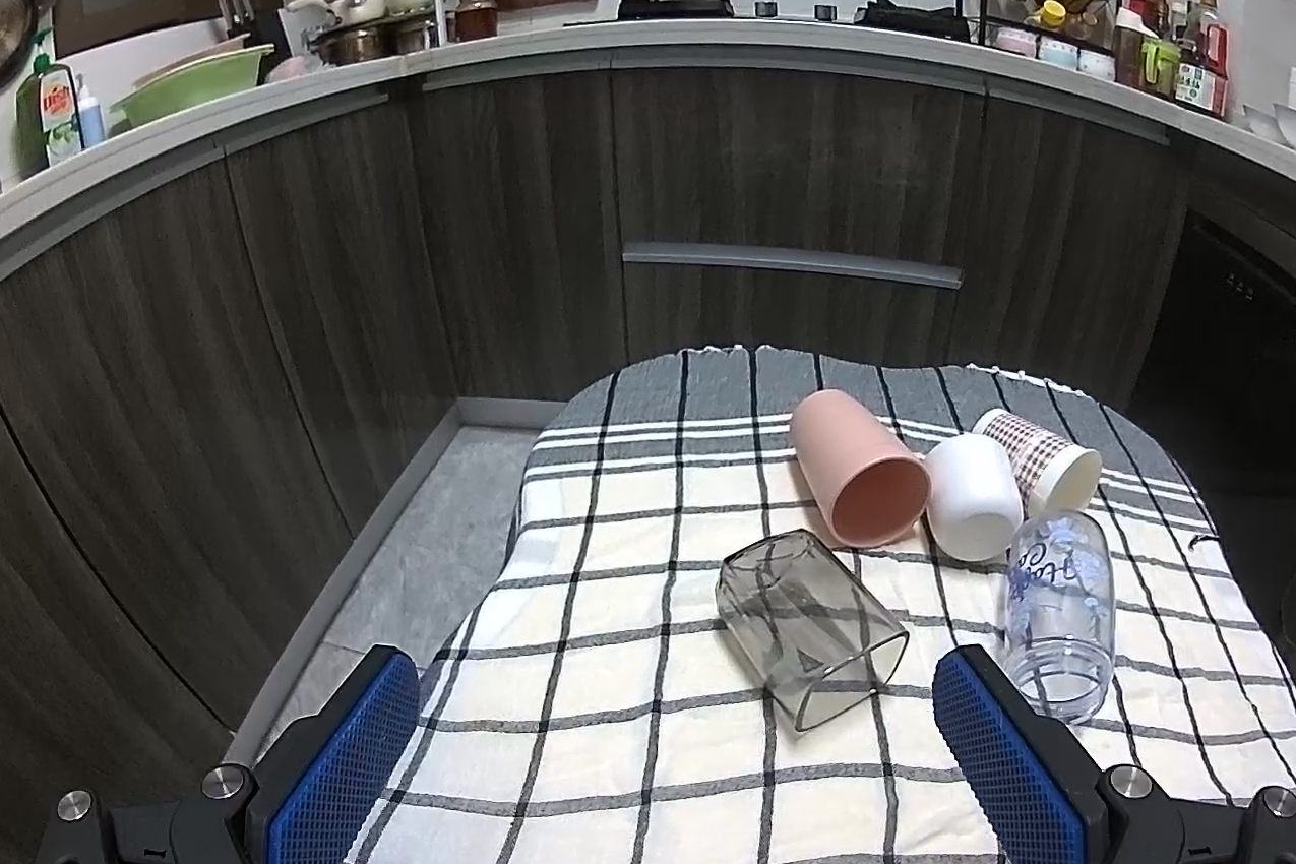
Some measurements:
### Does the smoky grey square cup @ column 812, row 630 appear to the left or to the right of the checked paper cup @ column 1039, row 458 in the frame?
Left

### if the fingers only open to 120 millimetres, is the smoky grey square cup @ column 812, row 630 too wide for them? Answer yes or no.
No

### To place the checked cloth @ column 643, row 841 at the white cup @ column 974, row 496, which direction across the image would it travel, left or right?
Right

